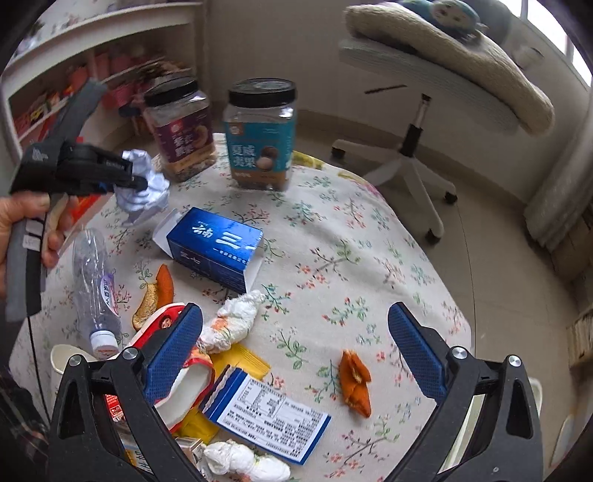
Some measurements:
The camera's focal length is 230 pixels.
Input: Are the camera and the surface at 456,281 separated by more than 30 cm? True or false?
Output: true
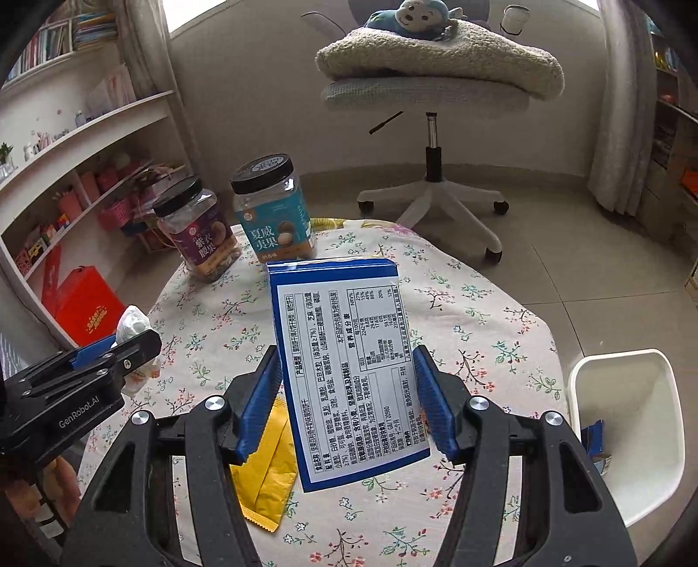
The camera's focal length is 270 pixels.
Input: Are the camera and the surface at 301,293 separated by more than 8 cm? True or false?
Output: true
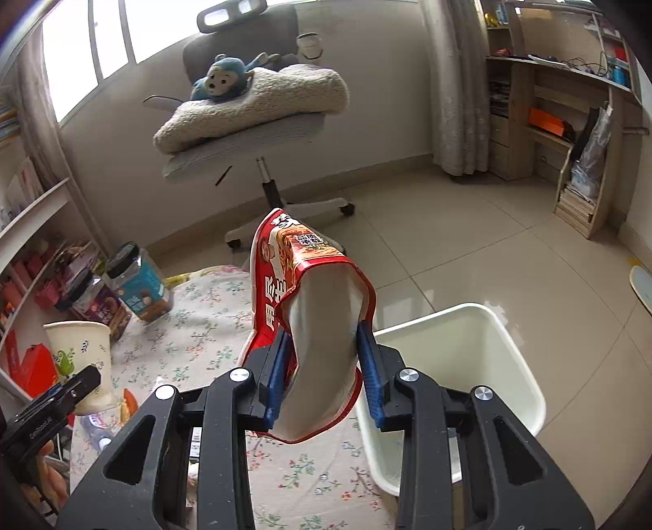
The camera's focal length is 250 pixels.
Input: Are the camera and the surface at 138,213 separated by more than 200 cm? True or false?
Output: false
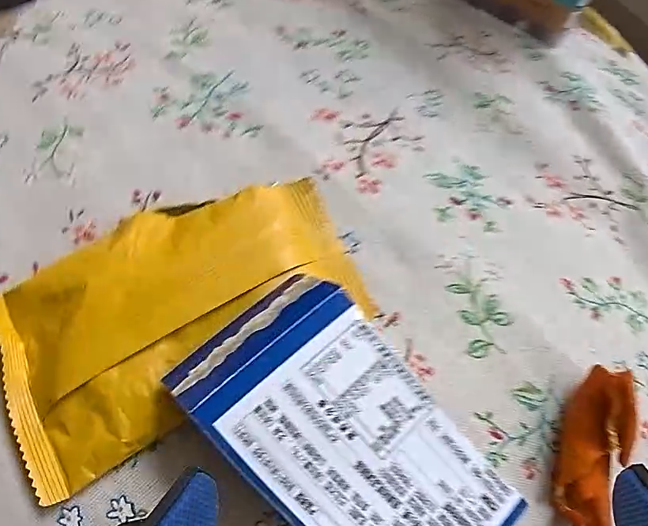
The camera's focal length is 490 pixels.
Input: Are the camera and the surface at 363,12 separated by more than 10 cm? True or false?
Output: true
